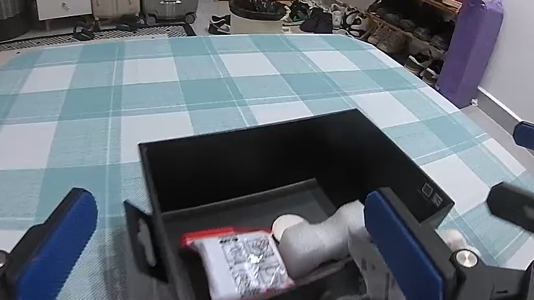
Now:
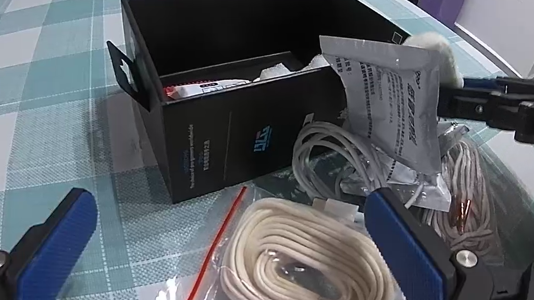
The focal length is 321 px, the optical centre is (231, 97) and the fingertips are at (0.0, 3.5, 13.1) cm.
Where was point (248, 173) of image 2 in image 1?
out of view
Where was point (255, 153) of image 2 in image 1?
out of view
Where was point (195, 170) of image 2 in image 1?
out of view
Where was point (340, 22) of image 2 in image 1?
[368, 162]
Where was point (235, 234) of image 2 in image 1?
out of view
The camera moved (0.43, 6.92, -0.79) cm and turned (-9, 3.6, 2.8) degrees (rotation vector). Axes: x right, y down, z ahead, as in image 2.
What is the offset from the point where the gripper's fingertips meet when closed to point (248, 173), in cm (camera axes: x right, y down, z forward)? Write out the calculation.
Match in image 1: out of view, so can't triangulate
Depth by eye ~ 18.0 cm
Right of the camera = (x - centre x) * depth / focal length = (248 - 231) * 18.0 / 321 = 1.0 cm
Down from the camera = (y - centre y) * depth / focal length = (173 - 97) * 18.0 / 321 = 4.3 cm
Offset = (right, down, depth) - fingertips = (1.0, 4.3, 18.0) - (0.0, 3.5, 13.1) = (1.0, 0.8, 4.9) cm
Would closing now pinch that exact spot? no
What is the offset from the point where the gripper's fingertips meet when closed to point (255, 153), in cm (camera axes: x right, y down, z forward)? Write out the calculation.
Match in image 1: out of view, so can't triangulate
Depth by eye ~ 16.9 cm
Right of the camera = (x - centre x) * depth / focal length = (255 - 231) * 16.9 / 321 = 1.3 cm
Down from the camera = (y - centre y) * depth / focal length = (153 - 97) * 16.9 / 321 = 2.9 cm
Offset = (right, down, depth) - fingertips = (1.3, 2.9, 16.9) - (0.0, 3.5, 13.1) = (1.3, -0.6, 3.8) cm
Would closing now pinch that exact spot? no
